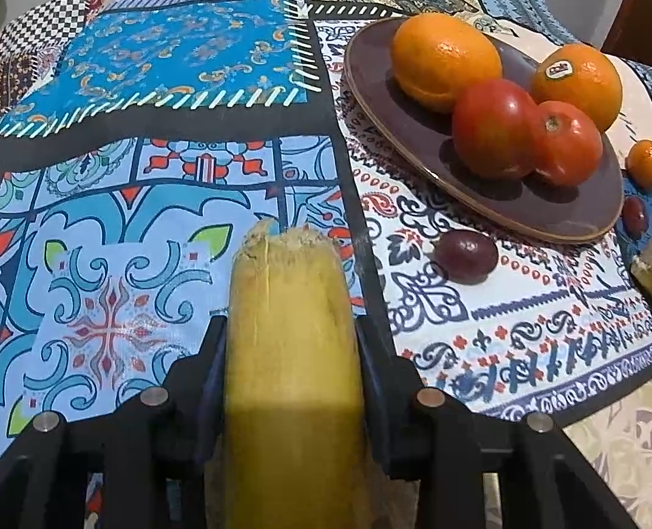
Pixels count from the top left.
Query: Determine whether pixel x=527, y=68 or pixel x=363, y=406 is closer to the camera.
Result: pixel x=363, y=406
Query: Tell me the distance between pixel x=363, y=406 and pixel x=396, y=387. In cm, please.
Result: 1.1 centimetres
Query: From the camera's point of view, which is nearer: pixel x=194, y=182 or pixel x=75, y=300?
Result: pixel x=75, y=300
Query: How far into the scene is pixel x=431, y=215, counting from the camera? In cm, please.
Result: 15.5 centimetres
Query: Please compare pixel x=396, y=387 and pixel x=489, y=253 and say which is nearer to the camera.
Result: pixel x=396, y=387
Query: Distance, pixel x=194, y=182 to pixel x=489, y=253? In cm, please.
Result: 12.4 centimetres
